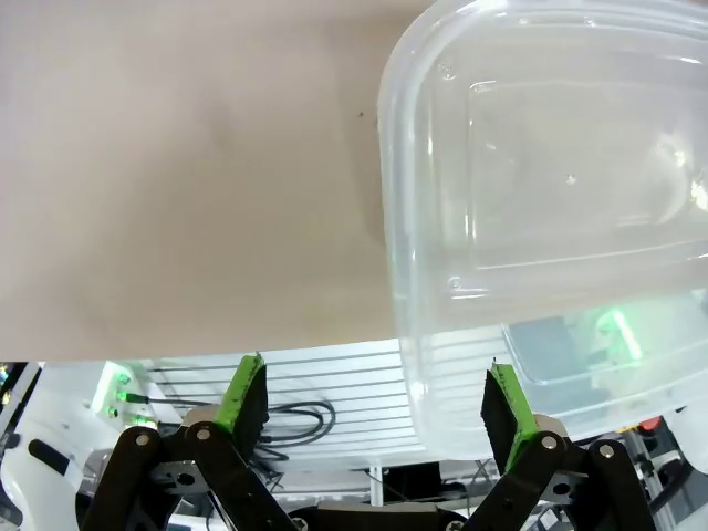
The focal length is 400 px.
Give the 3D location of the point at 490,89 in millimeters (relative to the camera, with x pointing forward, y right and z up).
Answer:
(175, 67, 89)

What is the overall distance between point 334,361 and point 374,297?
0.270m

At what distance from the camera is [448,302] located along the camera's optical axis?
0.249 m

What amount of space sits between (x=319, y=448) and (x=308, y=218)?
0.533m

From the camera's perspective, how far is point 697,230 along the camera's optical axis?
0.718ft

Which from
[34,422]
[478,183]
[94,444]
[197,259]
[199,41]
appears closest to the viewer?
[199,41]

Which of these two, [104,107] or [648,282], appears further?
[648,282]

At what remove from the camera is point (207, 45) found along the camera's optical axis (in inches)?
6.32

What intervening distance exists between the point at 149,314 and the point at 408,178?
19.9 cm

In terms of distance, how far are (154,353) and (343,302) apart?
16.0cm

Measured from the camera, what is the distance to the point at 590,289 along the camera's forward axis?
248 millimetres

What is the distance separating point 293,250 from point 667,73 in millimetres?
248

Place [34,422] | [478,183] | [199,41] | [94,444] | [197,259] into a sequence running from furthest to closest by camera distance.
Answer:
[94,444] → [34,422] → [197,259] → [478,183] → [199,41]

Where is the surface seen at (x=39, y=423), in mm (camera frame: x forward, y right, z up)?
(369, -399, -192)

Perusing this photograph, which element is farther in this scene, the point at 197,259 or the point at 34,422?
the point at 34,422

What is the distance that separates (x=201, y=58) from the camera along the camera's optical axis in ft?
0.538

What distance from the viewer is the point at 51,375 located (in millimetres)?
431

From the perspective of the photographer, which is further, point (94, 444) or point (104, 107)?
point (94, 444)

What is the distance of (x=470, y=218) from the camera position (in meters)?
0.218

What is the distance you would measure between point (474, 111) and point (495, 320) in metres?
0.141

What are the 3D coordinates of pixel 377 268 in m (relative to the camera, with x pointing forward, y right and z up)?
(0.238, 0.014, 0.002)

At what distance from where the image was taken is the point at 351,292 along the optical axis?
249mm

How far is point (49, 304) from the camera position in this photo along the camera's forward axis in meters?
0.256
